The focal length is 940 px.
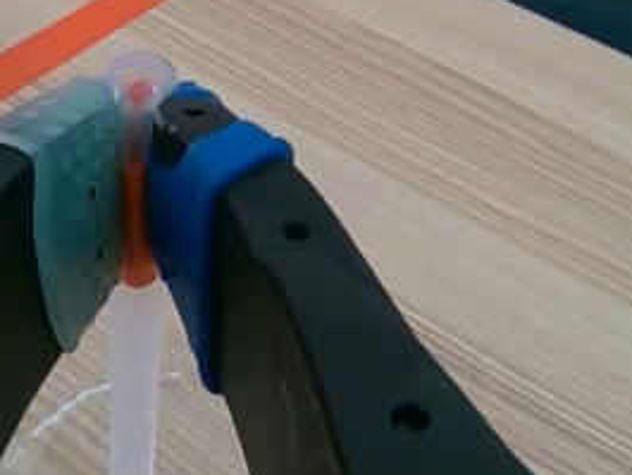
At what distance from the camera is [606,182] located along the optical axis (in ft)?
1.175

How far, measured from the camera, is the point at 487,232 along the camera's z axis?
326 mm

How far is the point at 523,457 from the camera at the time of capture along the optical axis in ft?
0.878

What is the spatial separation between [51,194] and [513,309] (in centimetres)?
22.3

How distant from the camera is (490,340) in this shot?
29.3cm

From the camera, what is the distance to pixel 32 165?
0.097 meters

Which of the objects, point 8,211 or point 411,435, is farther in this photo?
point 8,211

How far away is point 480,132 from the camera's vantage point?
1.189 feet

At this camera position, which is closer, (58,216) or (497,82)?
(58,216)

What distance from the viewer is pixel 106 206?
0.116 metres

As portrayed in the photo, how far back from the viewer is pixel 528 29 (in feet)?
1.390

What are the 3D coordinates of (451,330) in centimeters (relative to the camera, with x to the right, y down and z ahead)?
(4.0, 2.7, 29.3)

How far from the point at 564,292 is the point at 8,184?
0.815 ft

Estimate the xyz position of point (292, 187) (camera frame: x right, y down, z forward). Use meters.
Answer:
(-0.003, -0.005, 0.099)

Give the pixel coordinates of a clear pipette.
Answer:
(129,466)

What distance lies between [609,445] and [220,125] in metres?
0.204

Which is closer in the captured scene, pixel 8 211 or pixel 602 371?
pixel 8 211

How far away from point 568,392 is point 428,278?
5.2 centimetres
